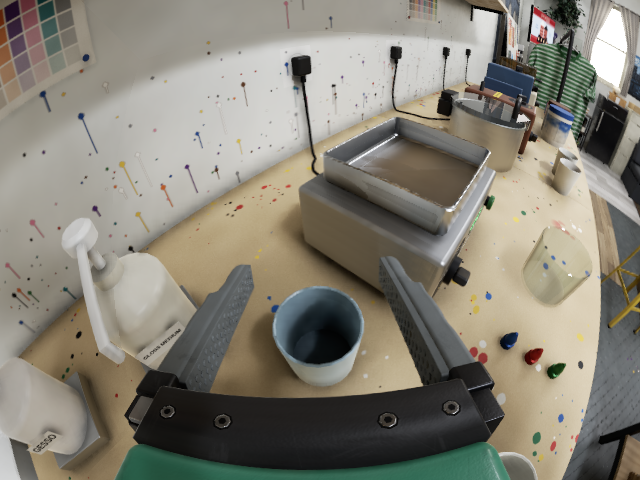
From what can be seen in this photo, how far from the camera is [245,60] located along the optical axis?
35.7 cm

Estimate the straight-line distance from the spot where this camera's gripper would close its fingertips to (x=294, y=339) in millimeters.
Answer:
123

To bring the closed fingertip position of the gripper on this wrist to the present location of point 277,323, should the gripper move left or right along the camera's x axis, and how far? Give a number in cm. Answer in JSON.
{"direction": "left", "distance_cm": 3.1}

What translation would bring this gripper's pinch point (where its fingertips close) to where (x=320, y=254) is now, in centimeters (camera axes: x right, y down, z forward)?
(0.4, -0.2, 18.7)

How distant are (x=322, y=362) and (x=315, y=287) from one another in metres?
0.088

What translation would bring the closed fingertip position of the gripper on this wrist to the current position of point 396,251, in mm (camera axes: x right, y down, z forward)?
(74, -10, 71)

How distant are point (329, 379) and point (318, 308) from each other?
0.223 ft

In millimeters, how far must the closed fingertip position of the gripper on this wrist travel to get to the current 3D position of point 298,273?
170

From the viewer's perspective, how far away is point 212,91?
1.141ft

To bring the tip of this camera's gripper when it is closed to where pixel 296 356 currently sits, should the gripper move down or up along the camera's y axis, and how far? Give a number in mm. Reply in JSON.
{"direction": "down", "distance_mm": 99}

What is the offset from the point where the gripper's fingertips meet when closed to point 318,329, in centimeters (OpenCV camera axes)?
(0.1, 7.6, 10.9)

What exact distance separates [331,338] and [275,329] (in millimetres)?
91

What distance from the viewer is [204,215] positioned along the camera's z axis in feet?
1.402

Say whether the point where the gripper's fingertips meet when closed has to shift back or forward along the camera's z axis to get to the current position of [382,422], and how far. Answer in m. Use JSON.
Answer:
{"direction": "back", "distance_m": 0.120}

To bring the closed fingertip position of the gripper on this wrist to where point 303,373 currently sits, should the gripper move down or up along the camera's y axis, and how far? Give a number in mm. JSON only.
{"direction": "down", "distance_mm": 90}

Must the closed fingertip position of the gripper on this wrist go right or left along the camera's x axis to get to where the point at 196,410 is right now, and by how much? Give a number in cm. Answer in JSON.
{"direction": "left", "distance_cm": 2.7}

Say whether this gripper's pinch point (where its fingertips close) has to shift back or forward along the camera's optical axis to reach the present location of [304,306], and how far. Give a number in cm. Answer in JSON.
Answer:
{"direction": "forward", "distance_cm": 7.0}

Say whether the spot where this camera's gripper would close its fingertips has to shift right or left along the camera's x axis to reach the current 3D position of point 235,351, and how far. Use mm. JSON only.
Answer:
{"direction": "left", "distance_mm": 89}

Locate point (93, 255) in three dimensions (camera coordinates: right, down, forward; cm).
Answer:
(-17.6, 1.2, 15.3)

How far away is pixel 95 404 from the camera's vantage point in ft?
0.645
